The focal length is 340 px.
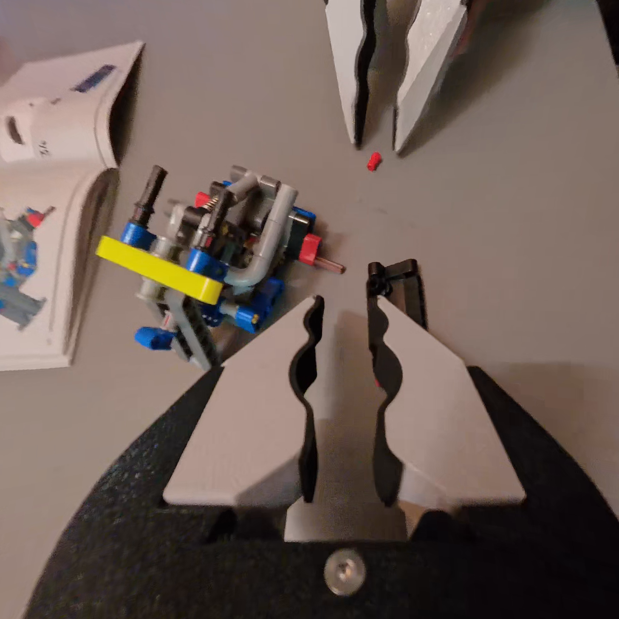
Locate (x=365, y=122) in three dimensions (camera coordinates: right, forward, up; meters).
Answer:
(0.038, 0.223, 0.116)

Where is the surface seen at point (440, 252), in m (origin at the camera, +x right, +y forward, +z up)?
(0.071, 0.176, 0.029)

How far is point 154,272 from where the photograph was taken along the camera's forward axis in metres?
0.134

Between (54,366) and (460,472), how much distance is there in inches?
8.54

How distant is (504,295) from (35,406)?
250 mm

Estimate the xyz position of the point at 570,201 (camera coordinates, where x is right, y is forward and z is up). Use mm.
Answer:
(138, 169, 56)

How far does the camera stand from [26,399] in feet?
0.654

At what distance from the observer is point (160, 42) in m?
0.303

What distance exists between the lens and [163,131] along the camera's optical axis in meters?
0.261

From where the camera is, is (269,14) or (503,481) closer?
(503,481)

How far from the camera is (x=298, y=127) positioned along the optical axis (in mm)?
234

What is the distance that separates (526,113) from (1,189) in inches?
12.61

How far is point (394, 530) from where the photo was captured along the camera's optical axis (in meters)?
0.131

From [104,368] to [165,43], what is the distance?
261 mm

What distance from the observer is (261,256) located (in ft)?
0.498

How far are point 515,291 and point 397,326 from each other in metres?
0.087

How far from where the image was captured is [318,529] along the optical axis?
0.455 feet

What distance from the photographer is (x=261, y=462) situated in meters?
0.069

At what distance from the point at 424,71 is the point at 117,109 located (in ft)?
0.733
